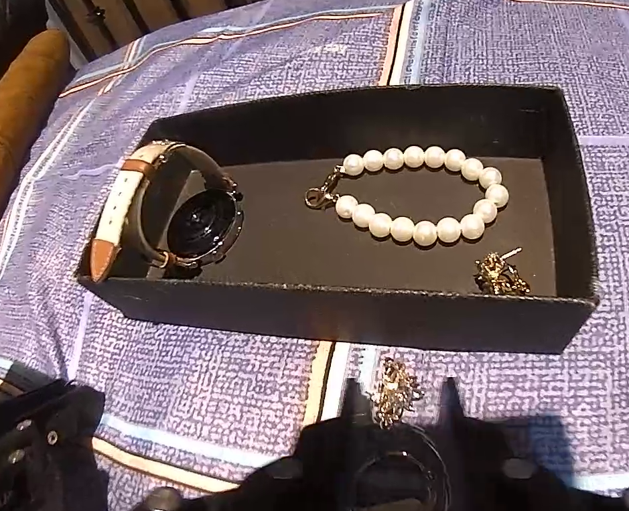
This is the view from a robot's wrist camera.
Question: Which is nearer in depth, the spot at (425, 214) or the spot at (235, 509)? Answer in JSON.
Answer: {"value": "spot at (235, 509)"}

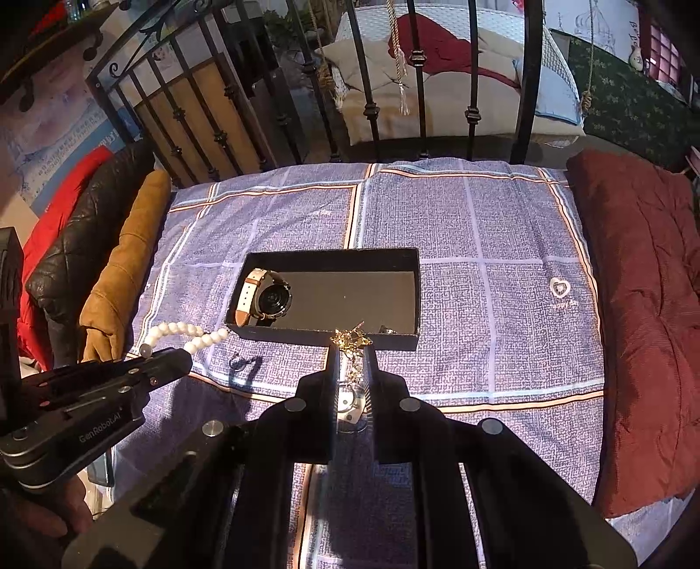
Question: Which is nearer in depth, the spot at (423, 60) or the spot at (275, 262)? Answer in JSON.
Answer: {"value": "spot at (275, 262)"}

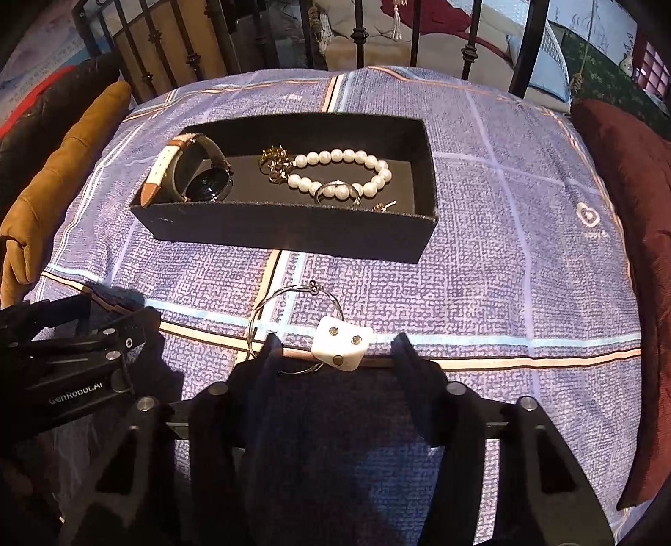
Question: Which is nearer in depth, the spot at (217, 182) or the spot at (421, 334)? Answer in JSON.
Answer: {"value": "spot at (421, 334)"}

